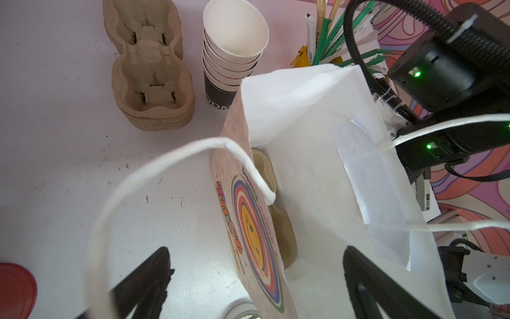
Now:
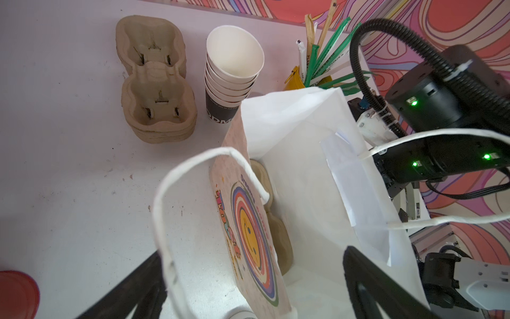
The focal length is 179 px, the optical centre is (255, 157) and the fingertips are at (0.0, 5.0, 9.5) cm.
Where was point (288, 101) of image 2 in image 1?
[298, 82]
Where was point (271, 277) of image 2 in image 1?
[275, 283]
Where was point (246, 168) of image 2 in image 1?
[246, 163]
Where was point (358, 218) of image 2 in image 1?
[372, 216]
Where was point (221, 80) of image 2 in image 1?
[221, 60]
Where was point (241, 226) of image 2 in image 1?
[243, 222]
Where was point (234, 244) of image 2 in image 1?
[236, 239]
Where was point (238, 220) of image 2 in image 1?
[239, 215]
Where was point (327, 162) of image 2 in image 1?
[339, 152]
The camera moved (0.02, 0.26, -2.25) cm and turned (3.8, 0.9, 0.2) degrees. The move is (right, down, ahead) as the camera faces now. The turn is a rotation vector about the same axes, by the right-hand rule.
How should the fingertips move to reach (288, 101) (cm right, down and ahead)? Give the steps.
Match in image 1: (298, 82)
Lens distortion: small
Corrected for the turn = (298, 82) rotated by (-3.8, -0.9, -0.2) degrees = (294, 96)
Parallax in x = 294 - 288 = 6 px, too small to triangulate
Depth by eye ≈ 17.2 cm
Right of the camera ≈ 3.2 cm
Down from the camera ≈ -5.0 cm
Offset = (right, down, depth) - fingertips = (3.2, -5.0, 17.2) - (0.0, 5.0, 9.5) = (3.2, -10.0, 7.7) cm
Between the fingers? no
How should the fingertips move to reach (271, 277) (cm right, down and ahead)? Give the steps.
Match in image 1: (275, 283)
Lens distortion: small
Corrected for the turn = (275, 283) rotated by (-3.8, -0.9, -0.2) degrees = (274, 301)
Parallax in y = 301 - 277 = 24 px
Pixels from centre = 301 - 157 = 144 px
Depth = (focal length × move down - pixels from centre × move ahead) / parallax = (179 × 0.26 - 144 × (-2.25)) / 24 = (46.54 - (-324)) / 24 = 370.54 / 24 = 15.4 cm
Right of the camera ≈ 1.3 cm
Down from the camera ≈ 9.7 cm
Offset = (right, down, depth) - fingertips = (1.3, 9.7, 15.4) - (0.0, 5.0, 9.5) = (1.3, 4.7, 5.9) cm
Between the fingers? no
